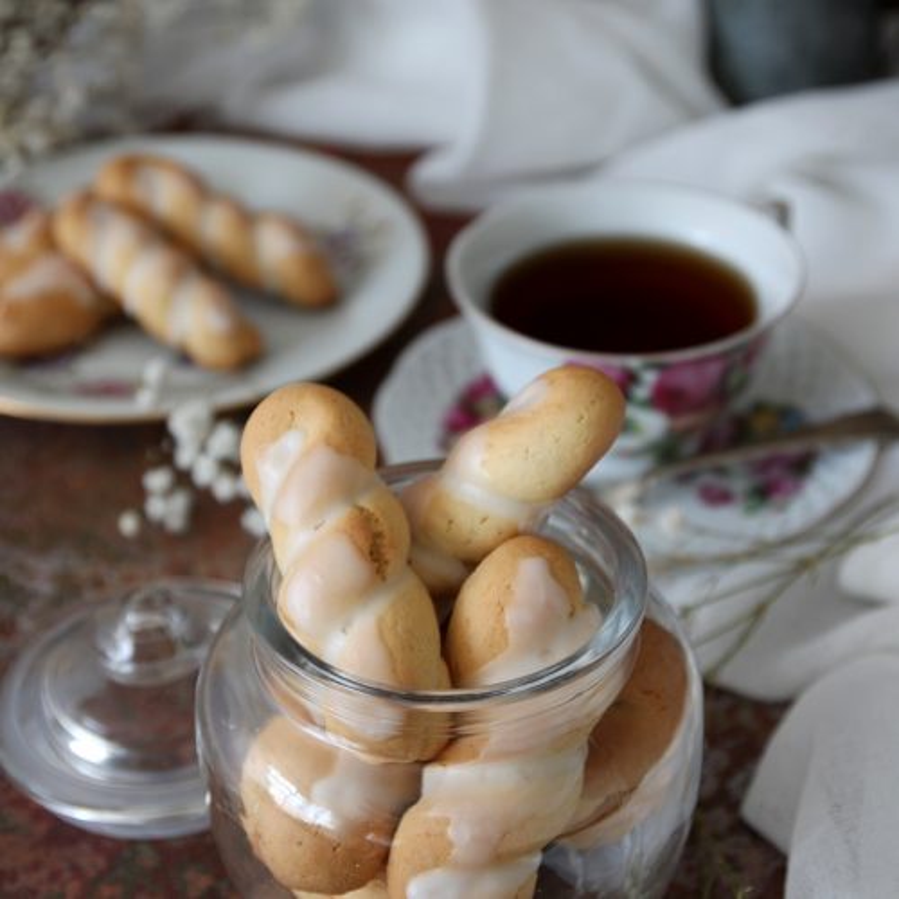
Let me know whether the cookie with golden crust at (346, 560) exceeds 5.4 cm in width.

nope

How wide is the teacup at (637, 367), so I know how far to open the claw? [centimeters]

about 10 cm

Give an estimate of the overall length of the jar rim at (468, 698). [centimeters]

about 8 cm

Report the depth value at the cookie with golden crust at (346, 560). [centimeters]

about 44 cm

